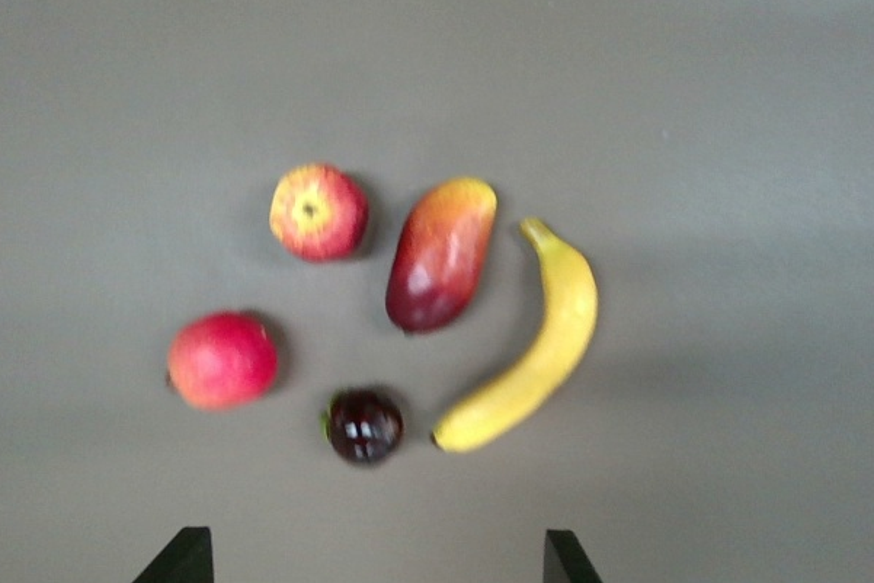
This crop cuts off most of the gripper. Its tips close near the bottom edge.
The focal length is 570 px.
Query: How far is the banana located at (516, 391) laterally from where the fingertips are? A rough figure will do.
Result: 9 cm right
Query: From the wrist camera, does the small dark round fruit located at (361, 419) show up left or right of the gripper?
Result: left
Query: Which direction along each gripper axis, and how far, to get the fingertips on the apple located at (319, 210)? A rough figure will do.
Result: 6 cm left / 14 cm up / 24 cm forward
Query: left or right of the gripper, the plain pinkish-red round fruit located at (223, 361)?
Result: left
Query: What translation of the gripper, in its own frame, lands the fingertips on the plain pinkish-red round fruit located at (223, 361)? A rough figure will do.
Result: 13 cm left / 3 cm up / 25 cm forward
